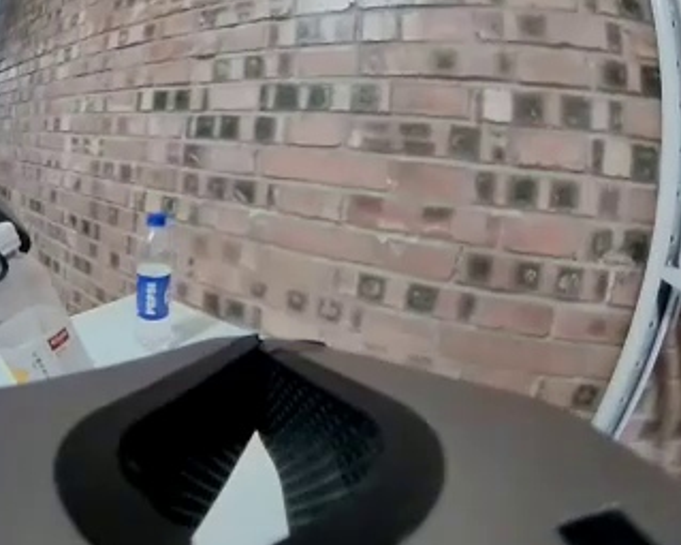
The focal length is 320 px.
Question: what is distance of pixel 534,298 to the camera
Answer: approximately 49.6 cm

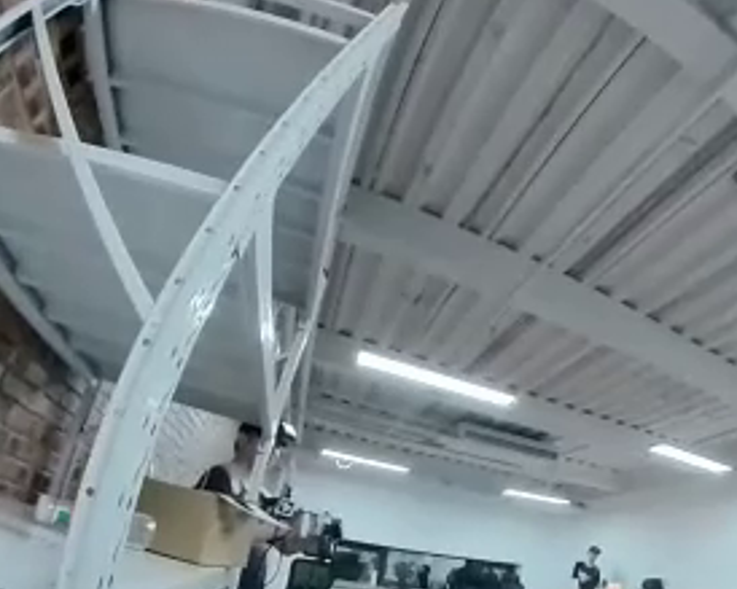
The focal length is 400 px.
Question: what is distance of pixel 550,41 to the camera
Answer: approximately 153.4 cm

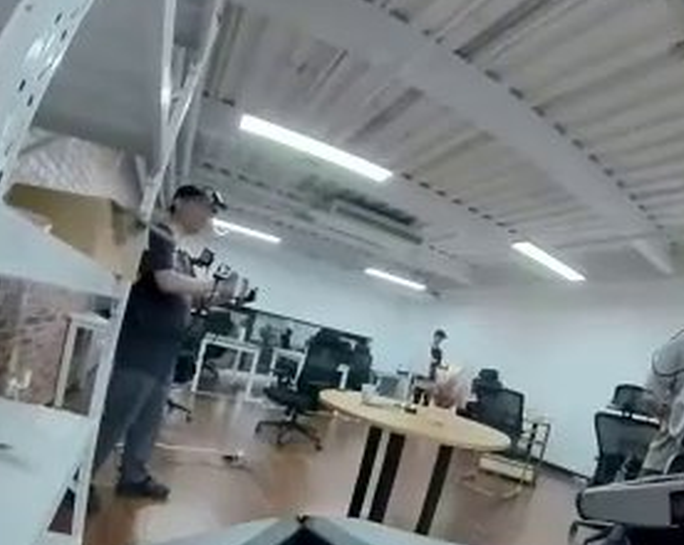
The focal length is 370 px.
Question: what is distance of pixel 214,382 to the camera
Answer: approximately 490.8 cm

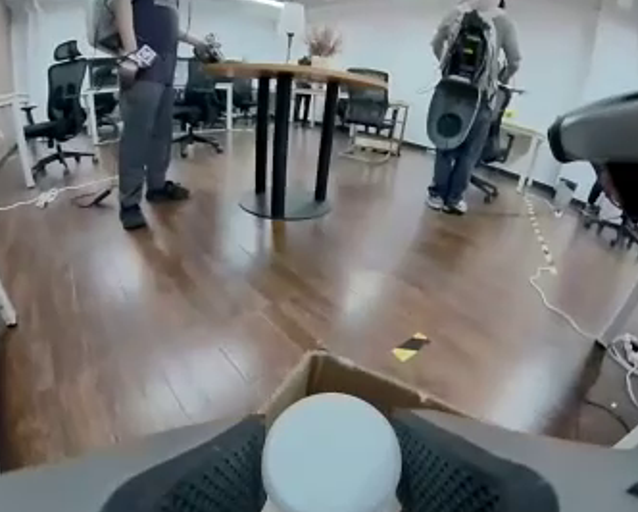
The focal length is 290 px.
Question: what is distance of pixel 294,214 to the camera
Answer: approximately 159.2 cm

